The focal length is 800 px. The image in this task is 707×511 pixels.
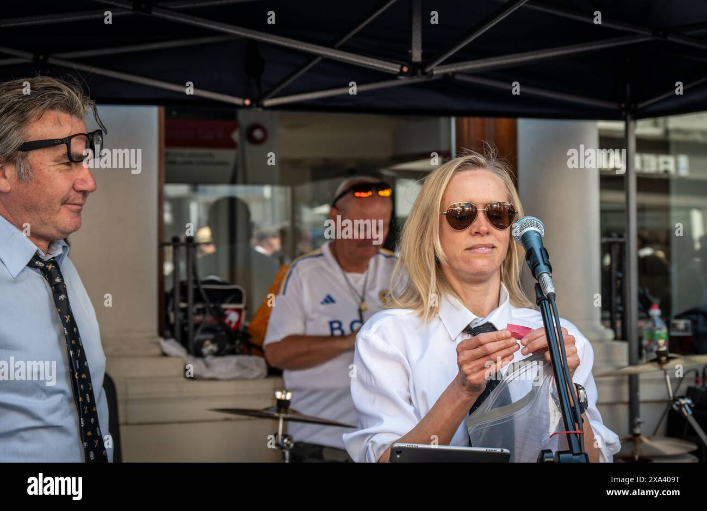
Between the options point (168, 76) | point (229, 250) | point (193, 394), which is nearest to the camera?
point (168, 76)

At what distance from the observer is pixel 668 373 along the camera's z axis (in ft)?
18.0

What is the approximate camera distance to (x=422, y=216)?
7.95 ft

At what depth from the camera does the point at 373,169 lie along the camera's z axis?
33.9 feet

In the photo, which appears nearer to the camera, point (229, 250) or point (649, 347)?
point (649, 347)

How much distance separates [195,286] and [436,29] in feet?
9.48

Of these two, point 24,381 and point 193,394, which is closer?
point 24,381

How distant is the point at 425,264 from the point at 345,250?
2.09 meters

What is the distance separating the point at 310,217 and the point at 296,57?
6.04 meters

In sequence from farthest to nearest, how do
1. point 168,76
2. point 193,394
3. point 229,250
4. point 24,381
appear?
point 229,250 > point 193,394 > point 168,76 > point 24,381

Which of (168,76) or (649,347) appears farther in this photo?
(649,347)

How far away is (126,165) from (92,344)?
3.09 metres

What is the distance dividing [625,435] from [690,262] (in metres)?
4.50

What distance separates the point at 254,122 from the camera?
9672 mm

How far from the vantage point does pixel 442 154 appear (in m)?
8.70

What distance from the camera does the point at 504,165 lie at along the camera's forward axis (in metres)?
2.65

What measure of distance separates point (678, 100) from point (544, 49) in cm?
88

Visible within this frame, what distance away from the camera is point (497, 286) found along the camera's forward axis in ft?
8.04

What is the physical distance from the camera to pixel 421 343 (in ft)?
7.55

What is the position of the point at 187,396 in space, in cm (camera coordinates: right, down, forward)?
(-107, 90, 512)

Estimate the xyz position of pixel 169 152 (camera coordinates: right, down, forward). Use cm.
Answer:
(-202, -113, 875)

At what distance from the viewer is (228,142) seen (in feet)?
30.7

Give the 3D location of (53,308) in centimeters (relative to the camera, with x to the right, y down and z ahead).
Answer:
(-85, 15, 226)
